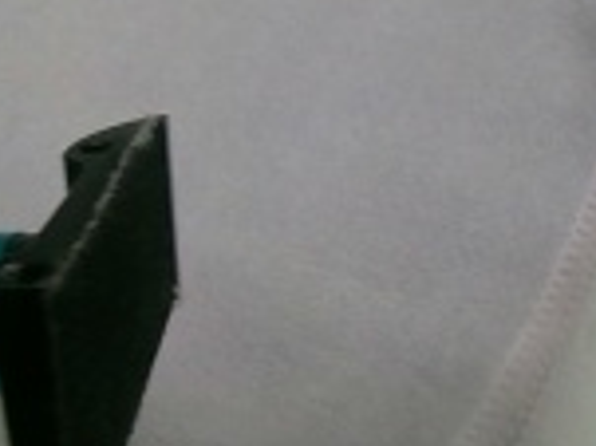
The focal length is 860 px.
Prompt: How far off is pixel x=258, y=432 from whoever took this picture in cm? Return JSON.
Response: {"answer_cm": 15}

Prompt: How do pixel x=471, y=88 and pixel x=440, y=309 compare, which is closer to the camera? Return JSON.
Response: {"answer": "pixel x=440, y=309"}

Prompt: distance camera pixel x=96, y=100
In cm, please. Return JSON.
Response: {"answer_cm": 21}

Prompt: Please give distance of pixel x=258, y=432 from pixel x=519, y=21. In cm, please. Return JSON.
Response: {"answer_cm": 12}

Prompt: Tell me the distance from the viewpoint to pixel x=57, y=45. In cm, please. Return JSON.
Response: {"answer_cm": 22}

